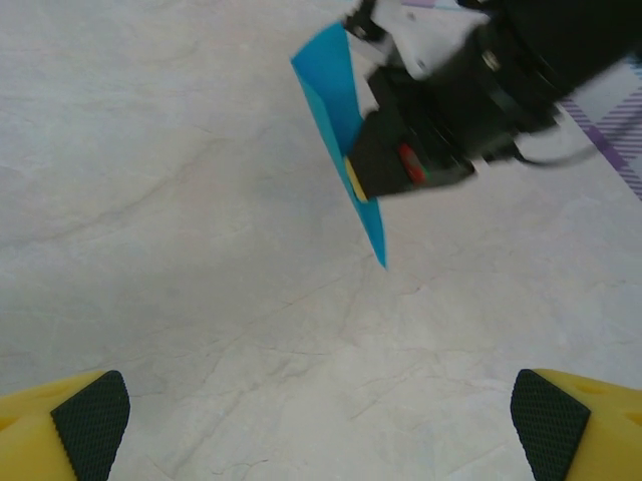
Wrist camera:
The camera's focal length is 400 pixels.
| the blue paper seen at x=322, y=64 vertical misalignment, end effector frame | up 6 centimeters |
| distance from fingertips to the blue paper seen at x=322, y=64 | 26 centimeters |
